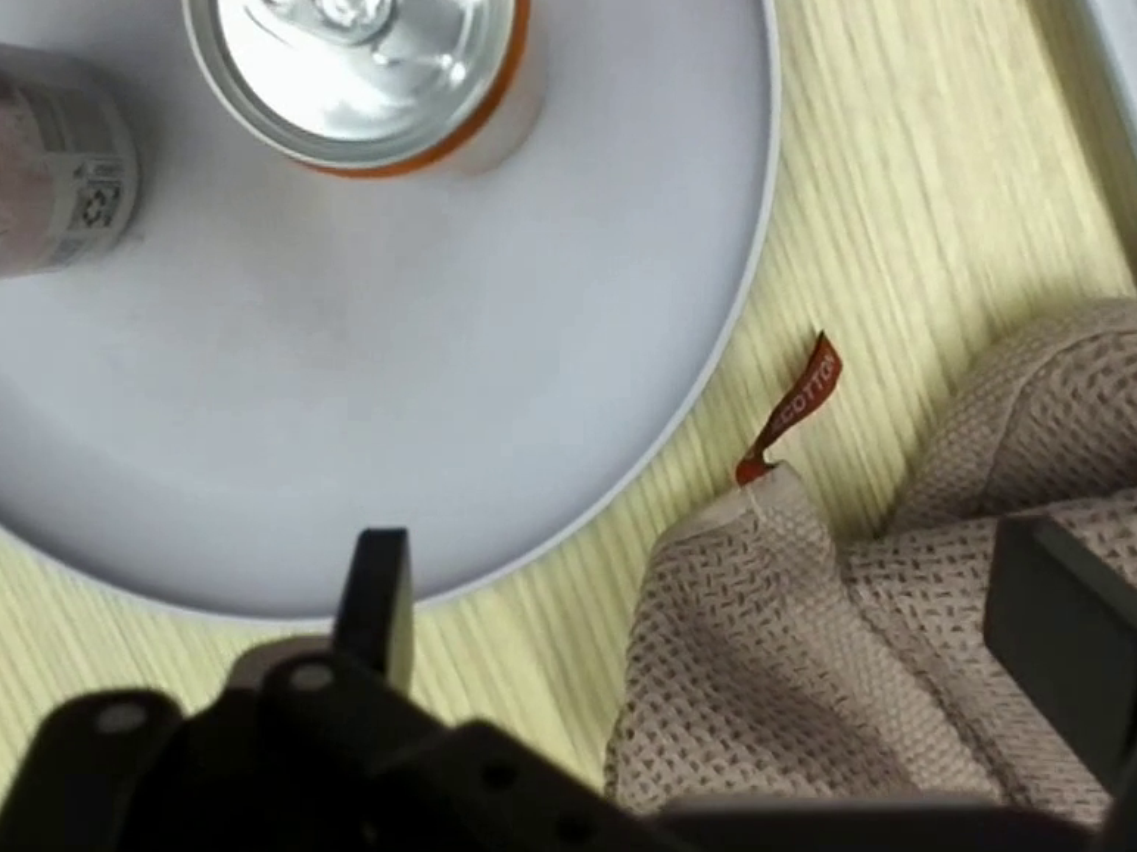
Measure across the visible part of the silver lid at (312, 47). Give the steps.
Actual size ≈ 5.2 cm
Edges: (195, 47), (510, 47)
Apparent size = 510 - 195 = 315 px
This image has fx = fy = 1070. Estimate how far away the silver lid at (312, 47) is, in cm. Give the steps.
Distance = focal length × actual size / apparent size = 1070 × 5.2 / 315 = 17.7 cm
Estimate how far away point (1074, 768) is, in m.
0.255
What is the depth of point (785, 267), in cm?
27.8
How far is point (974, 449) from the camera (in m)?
0.265
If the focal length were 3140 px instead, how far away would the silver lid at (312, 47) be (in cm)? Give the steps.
Distance = focal length × actual size / apparent size = 3140 × 5.2 / 315 = 51.8 cm
